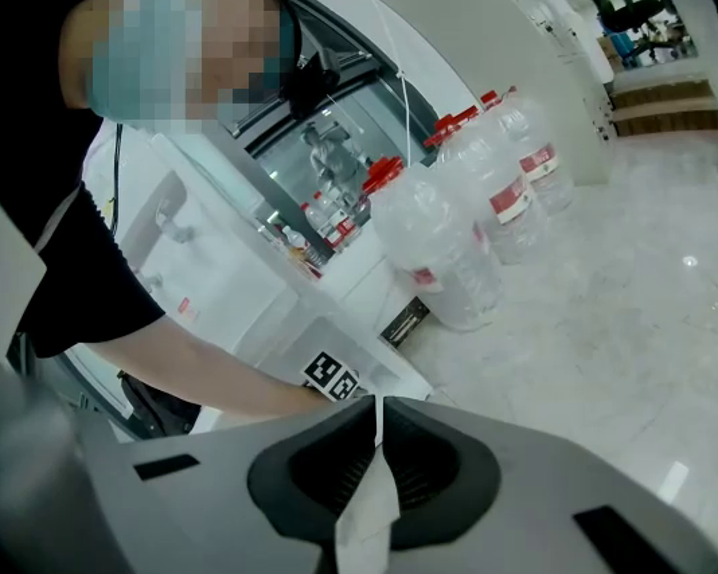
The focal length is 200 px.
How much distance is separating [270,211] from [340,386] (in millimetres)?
866

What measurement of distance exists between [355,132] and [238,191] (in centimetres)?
81.5

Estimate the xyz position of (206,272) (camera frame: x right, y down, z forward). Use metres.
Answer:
(-0.290, -0.029, 0.343)

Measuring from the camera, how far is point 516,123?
50.5 centimetres

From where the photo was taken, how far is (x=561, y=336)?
1.091 feet

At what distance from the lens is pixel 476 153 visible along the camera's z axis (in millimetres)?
490

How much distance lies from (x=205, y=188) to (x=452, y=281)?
0.584 m

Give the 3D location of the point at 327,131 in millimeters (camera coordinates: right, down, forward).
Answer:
(-205, -928, 1047)

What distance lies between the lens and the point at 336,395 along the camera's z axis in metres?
0.319

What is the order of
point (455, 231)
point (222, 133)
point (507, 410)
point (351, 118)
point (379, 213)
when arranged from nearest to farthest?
1. point (507, 410)
2. point (455, 231)
3. point (379, 213)
4. point (222, 133)
5. point (351, 118)

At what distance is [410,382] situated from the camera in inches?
20.10

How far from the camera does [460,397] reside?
42.9cm

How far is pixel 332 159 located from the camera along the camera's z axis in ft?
3.593

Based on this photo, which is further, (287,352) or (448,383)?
(448,383)

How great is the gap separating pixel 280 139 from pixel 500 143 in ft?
3.498

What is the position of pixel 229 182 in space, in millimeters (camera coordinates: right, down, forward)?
(-638, -507, 855)

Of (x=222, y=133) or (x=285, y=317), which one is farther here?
(x=222, y=133)

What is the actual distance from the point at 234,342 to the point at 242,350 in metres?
0.023

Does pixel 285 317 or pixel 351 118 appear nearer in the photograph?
pixel 285 317

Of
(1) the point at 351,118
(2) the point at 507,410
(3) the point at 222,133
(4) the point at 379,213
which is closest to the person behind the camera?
(2) the point at 507,410

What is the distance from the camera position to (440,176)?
0.453 meters

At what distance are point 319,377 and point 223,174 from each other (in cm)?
104.7

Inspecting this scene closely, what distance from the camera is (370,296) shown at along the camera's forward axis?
721 mm
